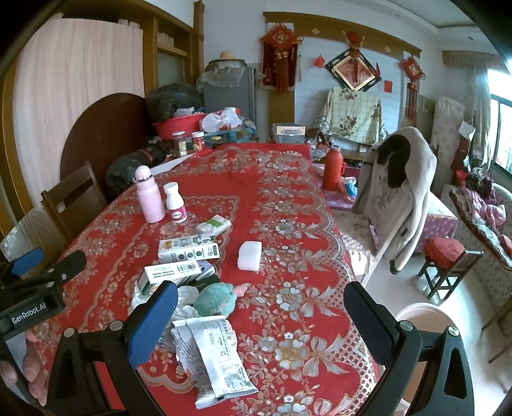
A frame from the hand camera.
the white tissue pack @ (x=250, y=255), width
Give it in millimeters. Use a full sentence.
A gripper closing on the white tissue pack @ (x=250, y=255) needs an opening of about 43 millimeters.
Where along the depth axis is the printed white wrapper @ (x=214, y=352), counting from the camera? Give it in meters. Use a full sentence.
In this image, the depth of the printed white wrapper @ (x=214, y=352) is roughly 0.206 meters.
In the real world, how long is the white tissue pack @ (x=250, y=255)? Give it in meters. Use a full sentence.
Based on the photo, the length of the white tissue pack @ (x=250, y=255) is estimated at 0.063 meters.
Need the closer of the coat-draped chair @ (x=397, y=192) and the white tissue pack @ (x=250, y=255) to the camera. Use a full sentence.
Of the two, the coat-draped chair @ (x=397, y=192) and the white tissue pack @ (x=250, y=255), the one nearest the camera is the white tissue pack.
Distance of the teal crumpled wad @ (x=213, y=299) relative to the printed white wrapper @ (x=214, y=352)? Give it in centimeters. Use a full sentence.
From the printed white wrapper @ (x=214, y=352) to the teal crumpled wad @ (x=213, y=299) it is 7.8 centimeters.
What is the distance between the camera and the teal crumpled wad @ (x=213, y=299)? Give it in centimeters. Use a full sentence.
In camera coordinates, the teal crumpled wad @ (x=213, y=299) has a depth of 26.3 centimeters.
